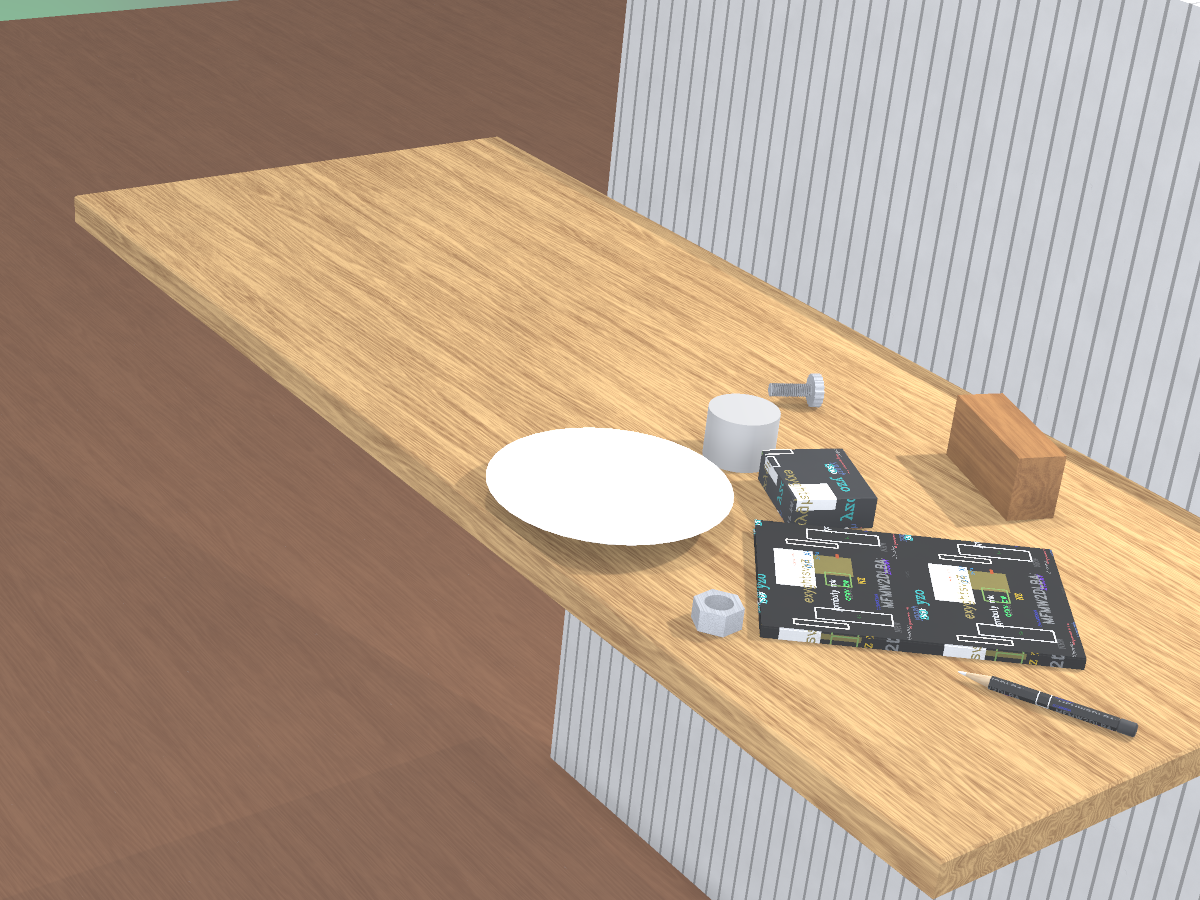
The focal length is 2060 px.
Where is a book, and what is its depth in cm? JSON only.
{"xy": [913, 595], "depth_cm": 148.2}
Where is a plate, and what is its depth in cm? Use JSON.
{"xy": [609, 486], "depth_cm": 159.9}
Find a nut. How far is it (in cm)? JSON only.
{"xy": [717, 613], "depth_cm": 141.8}
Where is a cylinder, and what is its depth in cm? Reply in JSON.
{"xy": [740, 431], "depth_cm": 163.4}
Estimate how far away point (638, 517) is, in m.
1.558
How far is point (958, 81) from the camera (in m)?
2.008
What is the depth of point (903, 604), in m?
1.469
